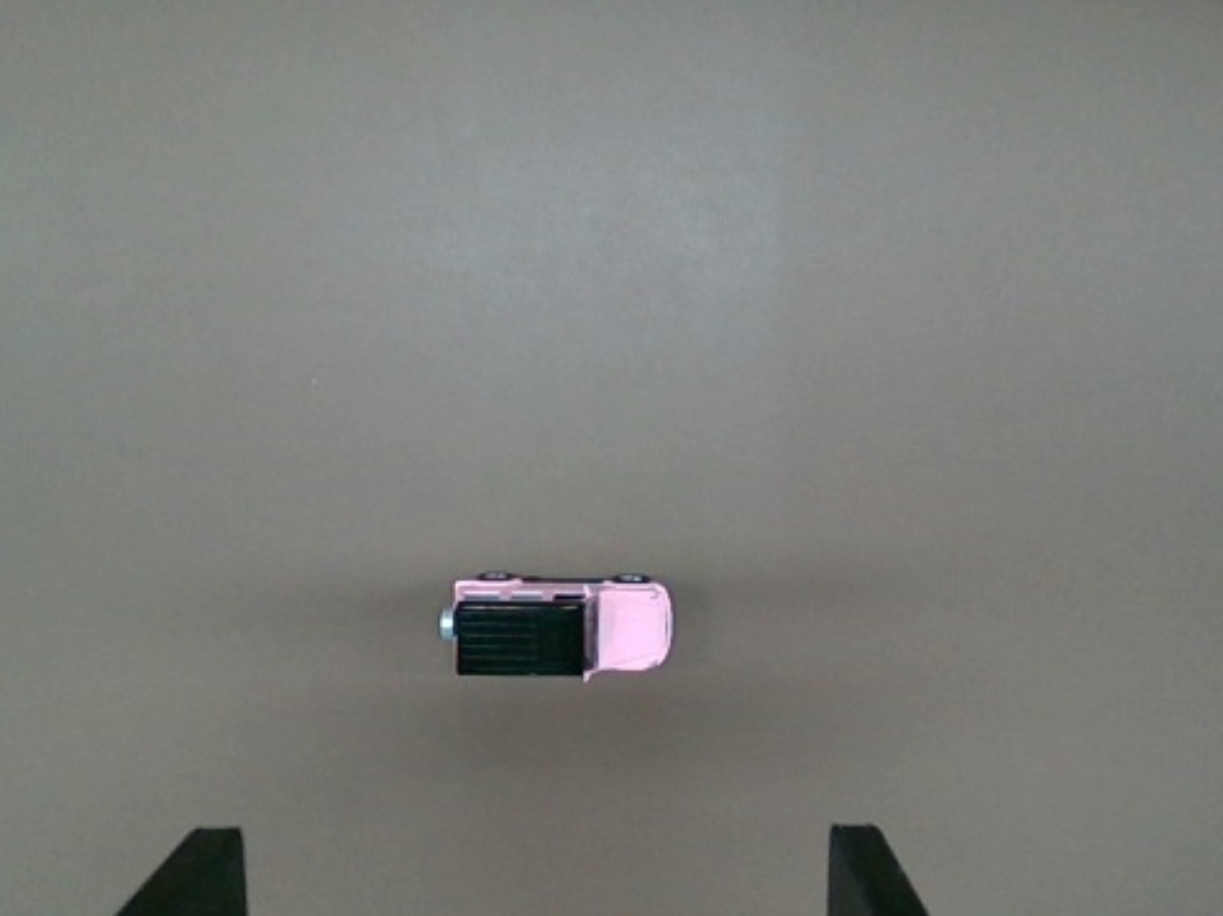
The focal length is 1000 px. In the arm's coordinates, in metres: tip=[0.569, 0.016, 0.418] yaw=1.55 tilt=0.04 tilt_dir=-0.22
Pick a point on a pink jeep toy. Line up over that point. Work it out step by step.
Pink jeep toy: at (510, 625)
Where the gripper would land: (590, 483)
Error right in the picture: about -0.046 m
Error up in the picture: about -0.071 m
Picture right, in the arm's axes = (cos(yaw), sin(yaw)) = (cos(1.55), sin(1.55)) = (0.021, 1.000)
Picture up, in the arm's axes = (-sin(yaw), cos(yaw)) = (-1.000, 0.021)
Move = error right * picture right + error up * picture up = -0.046 * (0.021, 1.000) + (-0.071) * (-1.000, 0.021) = (0.070, -0.047) m
Target = tip + move = (0.569, 0.016) + (0.070, -0.047) = (0.639, -0.031) m
Distance to move = sqrt(0.070^2 + (-0.047)^2) = 0.084 m
Lined up before the move (within 0.02 m)? 0.084 >= 0.02, so no
